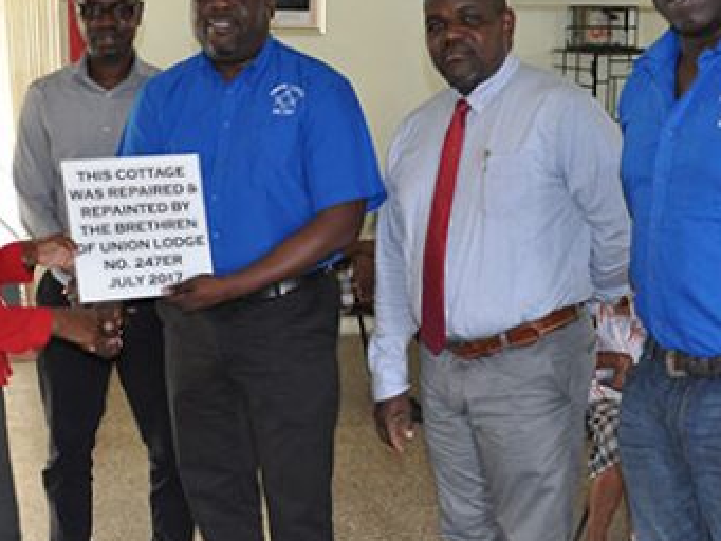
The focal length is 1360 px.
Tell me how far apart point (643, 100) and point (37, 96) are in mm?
2012

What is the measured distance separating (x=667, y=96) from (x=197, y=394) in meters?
1.37

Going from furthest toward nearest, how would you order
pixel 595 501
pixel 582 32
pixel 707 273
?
pixel 582 32, pixel 595 501, pixel 707 273

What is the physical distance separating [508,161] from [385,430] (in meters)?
0.68

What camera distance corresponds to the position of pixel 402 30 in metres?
7.82

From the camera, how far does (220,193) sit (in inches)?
120

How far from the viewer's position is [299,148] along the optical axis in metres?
3.01

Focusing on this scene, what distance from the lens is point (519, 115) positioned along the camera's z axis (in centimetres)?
277

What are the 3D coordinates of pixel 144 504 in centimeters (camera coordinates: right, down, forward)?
(-76, 82, 473)

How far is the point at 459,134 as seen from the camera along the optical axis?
9.32 feet

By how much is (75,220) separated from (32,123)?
889 millimetres

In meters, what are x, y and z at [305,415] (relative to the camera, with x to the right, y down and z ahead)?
(-0.12, 0.33, 3.07)

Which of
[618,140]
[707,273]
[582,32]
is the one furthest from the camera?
[582,32]

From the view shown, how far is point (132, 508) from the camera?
4.67m

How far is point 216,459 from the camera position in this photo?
3.20 m

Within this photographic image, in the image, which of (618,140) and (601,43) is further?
(601,43)

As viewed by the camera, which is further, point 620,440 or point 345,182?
point 345,182

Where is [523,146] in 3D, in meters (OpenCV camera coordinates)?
(0.32, -0.24, 2.74)

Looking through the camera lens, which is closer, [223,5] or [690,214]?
[690,214]

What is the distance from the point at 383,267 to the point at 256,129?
0.41 metres

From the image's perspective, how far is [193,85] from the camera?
10.2ft

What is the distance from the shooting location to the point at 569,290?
281 centimetres

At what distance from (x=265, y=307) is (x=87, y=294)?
40cm
